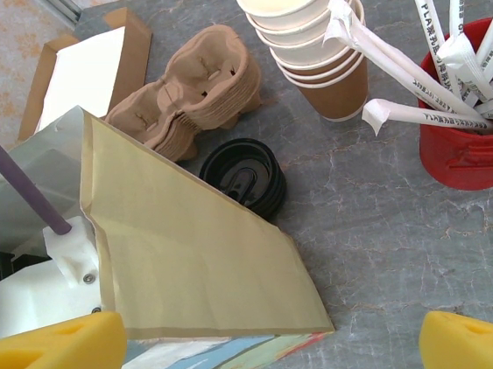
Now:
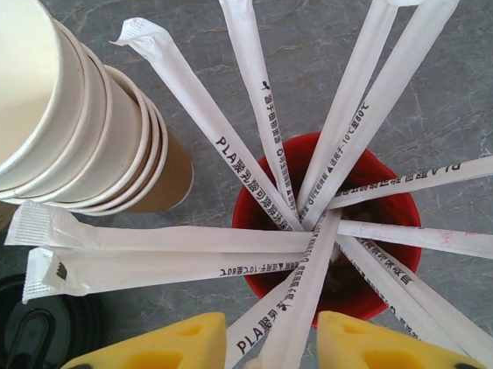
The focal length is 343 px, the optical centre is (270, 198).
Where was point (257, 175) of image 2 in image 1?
[440, 41]
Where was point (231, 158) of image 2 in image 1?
[428, 21]
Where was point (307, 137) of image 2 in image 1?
[482, 21]
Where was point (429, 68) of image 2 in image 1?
out of view
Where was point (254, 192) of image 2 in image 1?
[436, 55]
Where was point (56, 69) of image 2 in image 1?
out of view
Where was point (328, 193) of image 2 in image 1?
[492, 69]
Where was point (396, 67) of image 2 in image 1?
out of view
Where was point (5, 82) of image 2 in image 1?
out of view
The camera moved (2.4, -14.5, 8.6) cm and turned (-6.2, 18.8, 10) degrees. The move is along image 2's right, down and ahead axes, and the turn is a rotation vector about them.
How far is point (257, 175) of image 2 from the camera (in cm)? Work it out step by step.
In image 1: (440, 41)
Lens distortion: small
Corrected for the turn = (440, 41) rotated by (6.2, -18.8, -10) degrees = (291, -7)
Shift in y = -7 - 175 = -182 px
Pixels from centre = -7 - 198 = -205 px
Depth = (focal length · move down - pixels from centre · move ahead) / shift = (343 · (-14.5) - (-205) · 8.6) / (-182) = (-4973.5 - (-1763)) / (-182) = -3210.5 / (-182) = 17.6 cm
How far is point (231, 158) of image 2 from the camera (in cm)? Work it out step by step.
In image 1: (428, 21)
Lens distortion: small
Corrected for the turn = (428, 21) rotated by (6.2, -18.8, -10) degrees = (277, -28)
Shift in y = -28 - 158 = -186 px
Pixels from centre = -28 - 198 = -226 px
Depth = (focal length · move down - pixels from centre · move ahead) / shift = (343 · (-14.5) - (-226) · 8.6) / (-186) = (-4973.5 - (-1943.6)) / (-186) = -3029.9 / (-186) = 16.3 cm
